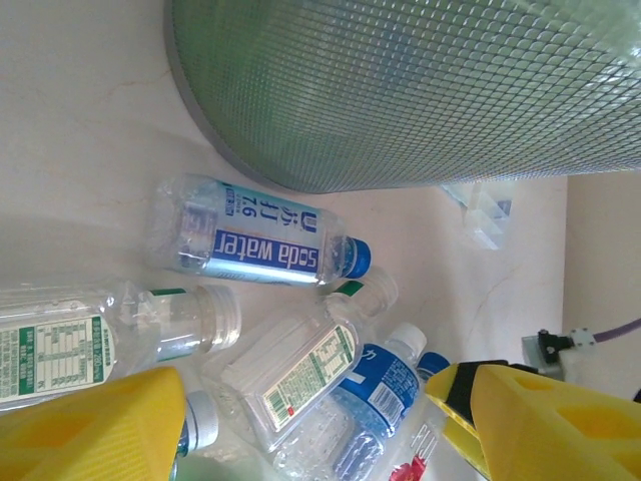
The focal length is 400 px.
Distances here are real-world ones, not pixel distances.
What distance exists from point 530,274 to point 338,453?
0.425m

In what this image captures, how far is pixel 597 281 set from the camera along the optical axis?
0.706 meters

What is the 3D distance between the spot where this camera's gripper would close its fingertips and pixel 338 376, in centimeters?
18.4

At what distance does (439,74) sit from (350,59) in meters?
0.036

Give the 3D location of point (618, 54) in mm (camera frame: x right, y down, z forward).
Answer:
(77, -48, 101)

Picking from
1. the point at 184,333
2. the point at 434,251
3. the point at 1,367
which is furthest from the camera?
the point at 434,251

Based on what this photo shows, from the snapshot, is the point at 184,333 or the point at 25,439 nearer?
the point at 25,439

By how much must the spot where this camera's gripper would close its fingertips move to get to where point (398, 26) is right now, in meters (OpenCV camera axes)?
(0.024, -0.105, 0.036)

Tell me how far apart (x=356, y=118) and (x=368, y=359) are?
8.00 inches

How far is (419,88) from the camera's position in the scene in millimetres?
145

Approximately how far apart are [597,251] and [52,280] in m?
0.823

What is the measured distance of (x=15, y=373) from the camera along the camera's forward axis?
0.511 feet

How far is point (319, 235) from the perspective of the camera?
265mm

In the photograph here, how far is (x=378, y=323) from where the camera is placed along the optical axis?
38.1cm

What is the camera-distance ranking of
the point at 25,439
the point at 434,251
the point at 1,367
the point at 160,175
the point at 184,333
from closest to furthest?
the point at 25,439, the point at 1,367, the point at 184,333, the point at 160,175, the point at 434,251

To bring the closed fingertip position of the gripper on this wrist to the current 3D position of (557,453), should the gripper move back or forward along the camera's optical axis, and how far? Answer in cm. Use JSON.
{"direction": "back", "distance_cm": 3.3}

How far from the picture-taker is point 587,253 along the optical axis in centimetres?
72.6

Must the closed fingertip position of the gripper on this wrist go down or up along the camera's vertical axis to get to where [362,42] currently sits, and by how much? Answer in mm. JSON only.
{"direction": "up", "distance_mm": 107}

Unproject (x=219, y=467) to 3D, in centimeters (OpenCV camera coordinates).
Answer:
(-7.1, 15.9, 27.3)

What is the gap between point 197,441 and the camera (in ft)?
0.723

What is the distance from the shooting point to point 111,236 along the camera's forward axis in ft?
0.765

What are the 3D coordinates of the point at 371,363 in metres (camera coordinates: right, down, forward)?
(0.039, 0.097, 0.310)

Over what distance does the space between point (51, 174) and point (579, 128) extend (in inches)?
9.88

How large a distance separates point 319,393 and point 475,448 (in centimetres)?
19.2

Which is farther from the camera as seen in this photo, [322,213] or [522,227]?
[522,227]

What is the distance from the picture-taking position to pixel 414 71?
0.458 feet
